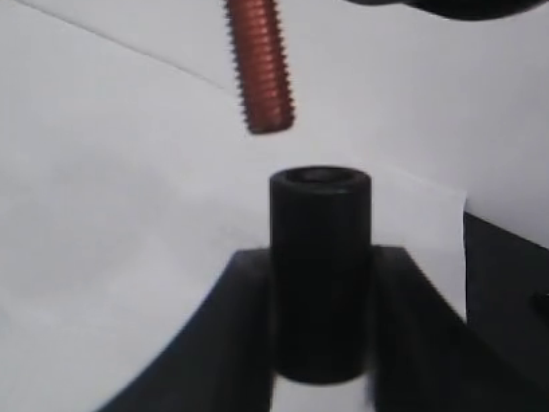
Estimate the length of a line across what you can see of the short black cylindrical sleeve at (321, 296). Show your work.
True size ≈ 3.5 cm
Edge pixels: (319, 166), (323, 384)
Apparent size = √((323 - 319)² + (384 - 166)²) = 218 px
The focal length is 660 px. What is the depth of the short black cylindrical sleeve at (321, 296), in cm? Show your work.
Depth = focal length × true size / apparent size = 660 × 3.5 / 218 = 10.6 cm
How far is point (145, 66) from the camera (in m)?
0.725
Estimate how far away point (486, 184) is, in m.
0.693
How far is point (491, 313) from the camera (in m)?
0.589
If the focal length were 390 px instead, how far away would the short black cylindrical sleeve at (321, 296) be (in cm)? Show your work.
Depth = focal length × true size / apparent size = 390 × 3.5 / 218 = 6.3 cm
